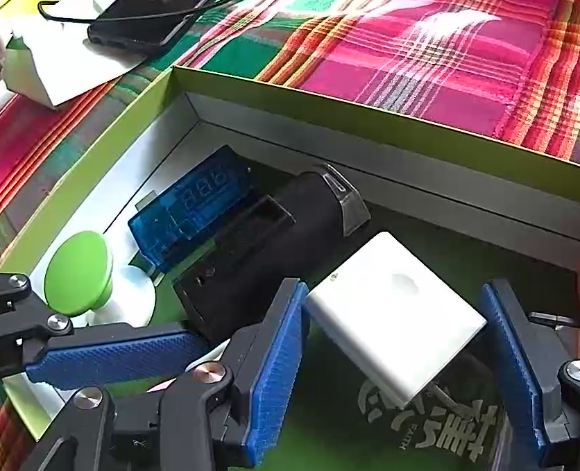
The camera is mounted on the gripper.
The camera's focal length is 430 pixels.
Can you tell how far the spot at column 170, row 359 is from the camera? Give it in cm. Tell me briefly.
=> Looking through the camera, the spot at column 170, row 359 is about 13 centimeters away.
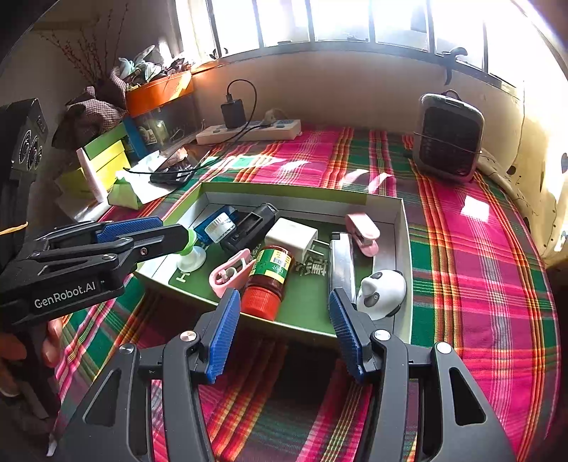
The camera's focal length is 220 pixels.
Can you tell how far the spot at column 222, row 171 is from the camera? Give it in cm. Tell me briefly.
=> Looking through the camera, the spot at column 222, row 171 is about 36 centimeters away.
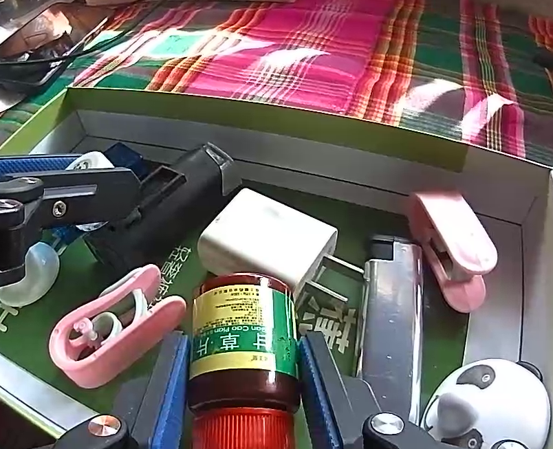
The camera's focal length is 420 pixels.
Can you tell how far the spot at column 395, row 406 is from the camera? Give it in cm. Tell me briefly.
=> Looking through the camera, the spot at column 395, row 406 is about 11 centimeters away.
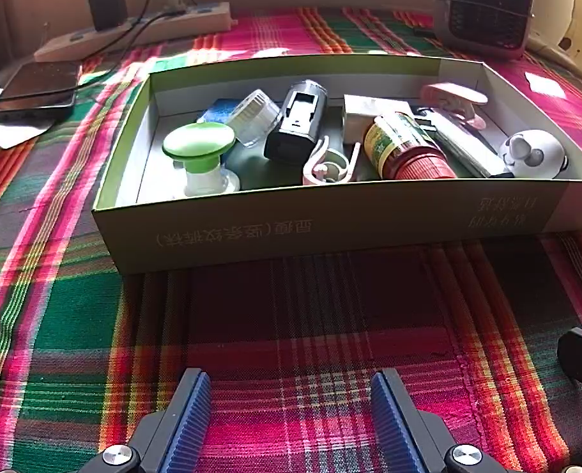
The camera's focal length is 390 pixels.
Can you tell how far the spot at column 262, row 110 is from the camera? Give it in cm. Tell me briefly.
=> Looking through the camera, the spot at column 262, row 110 is about 19 centimeters away.
